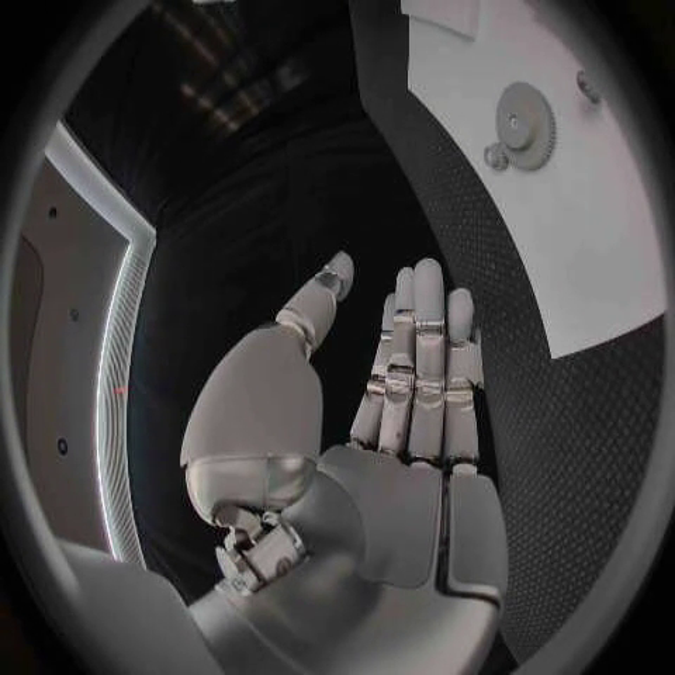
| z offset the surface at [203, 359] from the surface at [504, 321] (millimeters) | 554 |
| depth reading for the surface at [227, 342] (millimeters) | 725 |
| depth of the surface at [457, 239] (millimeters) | 237 |
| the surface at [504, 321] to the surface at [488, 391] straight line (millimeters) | 98 |
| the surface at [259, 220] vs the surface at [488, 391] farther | surface at [259, 220] |
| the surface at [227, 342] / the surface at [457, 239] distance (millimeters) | 821 |
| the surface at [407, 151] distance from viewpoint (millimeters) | 301 |
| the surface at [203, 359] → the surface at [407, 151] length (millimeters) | 939 |
